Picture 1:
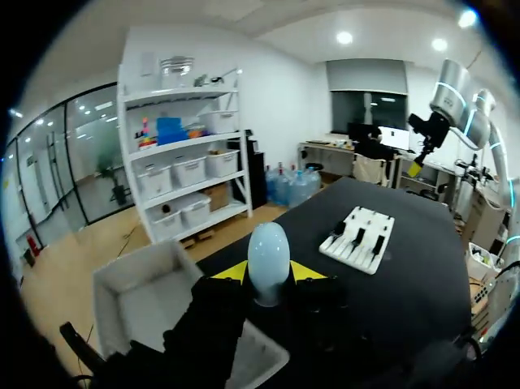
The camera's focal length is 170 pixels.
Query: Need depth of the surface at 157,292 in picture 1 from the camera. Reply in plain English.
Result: The depth is 272 millimeters.
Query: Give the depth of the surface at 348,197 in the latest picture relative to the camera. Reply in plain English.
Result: Close to 683 millimeters.
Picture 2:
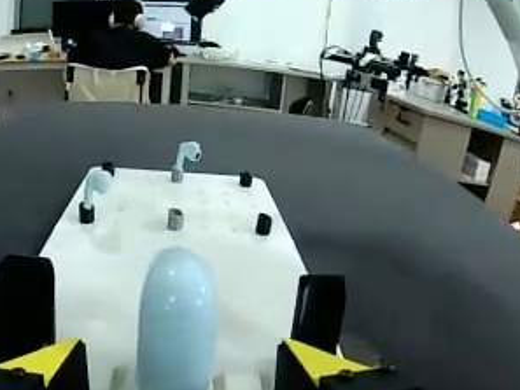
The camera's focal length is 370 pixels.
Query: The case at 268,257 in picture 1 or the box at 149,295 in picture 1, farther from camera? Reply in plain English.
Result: The box is more distant.
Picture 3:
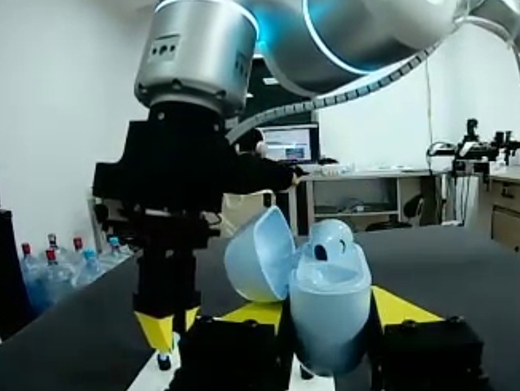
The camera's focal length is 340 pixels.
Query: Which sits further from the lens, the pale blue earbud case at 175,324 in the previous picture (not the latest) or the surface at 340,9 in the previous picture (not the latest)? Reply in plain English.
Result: The more distant is the surface at 340,9 in the previous picture (not the latest).
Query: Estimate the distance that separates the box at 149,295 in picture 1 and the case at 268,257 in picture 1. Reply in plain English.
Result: Approximately 356 millimeters.
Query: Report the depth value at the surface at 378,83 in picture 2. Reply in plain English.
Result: Its depth is about 2032 millimeters.
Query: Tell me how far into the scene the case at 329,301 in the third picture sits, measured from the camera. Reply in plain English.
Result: Close to 93 millimeters.
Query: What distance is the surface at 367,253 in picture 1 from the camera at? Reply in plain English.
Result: Depth: 362 millimeters.
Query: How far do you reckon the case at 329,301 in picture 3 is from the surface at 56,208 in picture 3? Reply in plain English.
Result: About 2497 millimeters, straight-line.
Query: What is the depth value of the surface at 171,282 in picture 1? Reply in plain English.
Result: I'd estimate 302 millimeters.
